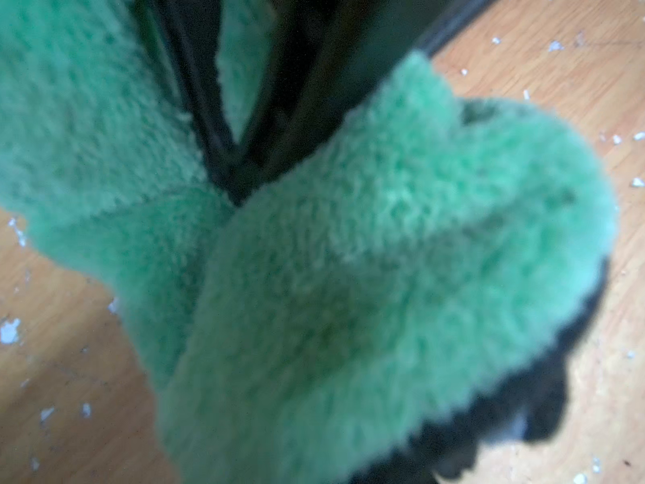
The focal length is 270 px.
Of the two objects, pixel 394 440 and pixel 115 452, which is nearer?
pixel 394 440

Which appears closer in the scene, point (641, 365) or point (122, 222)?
point (122, 222)

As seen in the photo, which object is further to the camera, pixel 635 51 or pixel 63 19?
pixel 635 51

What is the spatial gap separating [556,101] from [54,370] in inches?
8.62

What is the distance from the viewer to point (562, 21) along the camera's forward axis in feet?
0.367

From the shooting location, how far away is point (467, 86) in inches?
4.35

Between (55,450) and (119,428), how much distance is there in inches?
0.95

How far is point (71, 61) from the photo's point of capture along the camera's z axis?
5.4 centimetres

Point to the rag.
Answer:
(395, 272)

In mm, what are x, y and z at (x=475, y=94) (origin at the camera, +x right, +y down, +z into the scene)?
(63, -57, 110)

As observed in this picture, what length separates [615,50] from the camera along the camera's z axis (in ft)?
0.358

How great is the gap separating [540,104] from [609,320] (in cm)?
8.2

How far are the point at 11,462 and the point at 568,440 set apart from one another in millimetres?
199

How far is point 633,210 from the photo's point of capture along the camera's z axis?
0.331 ft

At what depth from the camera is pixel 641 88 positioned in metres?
0.106

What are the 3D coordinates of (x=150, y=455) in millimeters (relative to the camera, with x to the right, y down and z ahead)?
(-62, 72, 98)

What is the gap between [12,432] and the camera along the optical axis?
10.2 centimetres

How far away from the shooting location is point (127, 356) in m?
0.103
